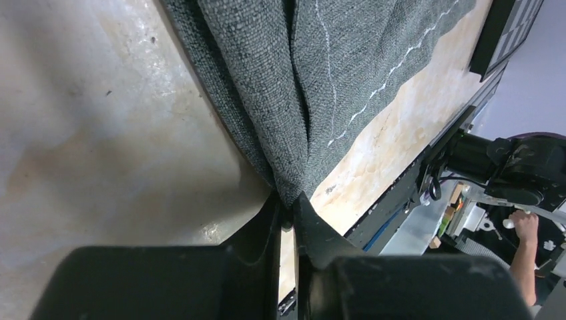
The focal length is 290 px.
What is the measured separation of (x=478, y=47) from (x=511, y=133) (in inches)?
16.92

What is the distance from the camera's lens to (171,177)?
10.0 centimetres

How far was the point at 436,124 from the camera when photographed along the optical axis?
0.357 meters

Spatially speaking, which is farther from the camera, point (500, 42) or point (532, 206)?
point (532, 206)

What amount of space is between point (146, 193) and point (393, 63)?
0.534 ft

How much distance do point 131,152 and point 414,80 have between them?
22.3 centimetres

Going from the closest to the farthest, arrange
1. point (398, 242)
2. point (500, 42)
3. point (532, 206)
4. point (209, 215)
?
point (209, 215), point (500, 42), point (532, 206), point (398, 242)

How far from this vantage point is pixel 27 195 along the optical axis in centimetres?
7.0

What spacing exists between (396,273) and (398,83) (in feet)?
0.626

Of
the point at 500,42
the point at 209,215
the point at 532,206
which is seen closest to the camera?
the point at 209,215

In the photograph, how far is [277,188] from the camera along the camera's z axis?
13.7 centimetres

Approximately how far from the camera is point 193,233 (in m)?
0.119

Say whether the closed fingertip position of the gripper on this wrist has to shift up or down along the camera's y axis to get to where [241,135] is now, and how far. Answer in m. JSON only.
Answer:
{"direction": "up", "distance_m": 0.029}

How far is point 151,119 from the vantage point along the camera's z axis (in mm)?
86

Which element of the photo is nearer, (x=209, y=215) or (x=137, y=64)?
(x=137, y=64)

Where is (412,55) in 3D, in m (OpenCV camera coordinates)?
(0.089, -0.074, 0.204)

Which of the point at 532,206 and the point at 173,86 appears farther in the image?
the point at 532,206

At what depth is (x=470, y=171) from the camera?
16.00 inches

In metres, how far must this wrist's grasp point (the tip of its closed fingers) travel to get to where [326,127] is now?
0.042

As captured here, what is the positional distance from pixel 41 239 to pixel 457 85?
0.413m

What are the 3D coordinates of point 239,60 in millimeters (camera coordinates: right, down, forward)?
(-15, -31, 91)

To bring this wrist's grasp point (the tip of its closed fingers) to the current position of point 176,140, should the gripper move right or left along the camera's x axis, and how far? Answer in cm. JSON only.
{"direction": "left", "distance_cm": 3.7}

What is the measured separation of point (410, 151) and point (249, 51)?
0.274m

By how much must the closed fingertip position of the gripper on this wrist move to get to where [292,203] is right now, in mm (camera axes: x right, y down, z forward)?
(2, 1, -15)

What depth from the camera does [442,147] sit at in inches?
15.85

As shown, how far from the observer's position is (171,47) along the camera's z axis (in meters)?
0.081

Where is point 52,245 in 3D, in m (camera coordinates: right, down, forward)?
(-0.065, 0.024, 0.079)
